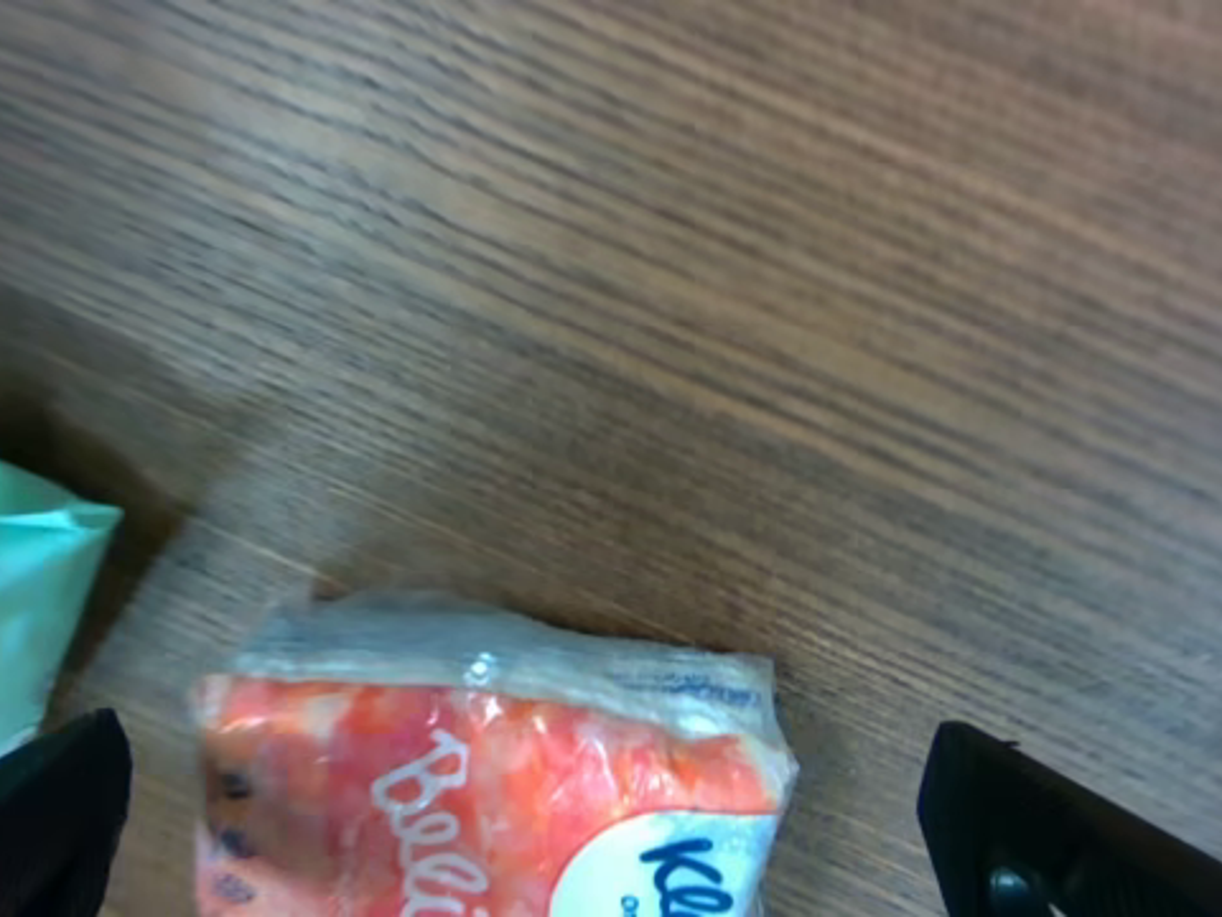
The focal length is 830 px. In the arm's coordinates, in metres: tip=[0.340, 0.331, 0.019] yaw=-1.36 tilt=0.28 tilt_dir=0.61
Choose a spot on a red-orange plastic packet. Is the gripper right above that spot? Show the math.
Red-orange plastic packet: pixel (477, 765)
Spot straight below the gripper: (525, 747)
Offset right in the image ≈ -0.006 m
Offset up in the image ≈ -0.002 m
Image right, in the arm's axes = (cos(yaw), sin(yaw)) = (cos(-1.36), sin(-1.36)) = (0.209, -0.978)
Image up, in the arm's axes = (-sin(yaw), cos(yaw)) = (0.978, 0.209)
Move = offset right × image right + offset up × image up = -0.006 × (0.209, -0.978) + (-0.002) × (0.978, 0.209) = (-0.003, 0.005) m
Target = tip + move = (0.340, 0.331) + (-0.003, 0.005) = (0.337, 0.336) m
Distance to move = √((-0.003)² + 0.005²) = 0.006 m
Lined up (within 0.02 m)? 0.006 < 0.02, so yes
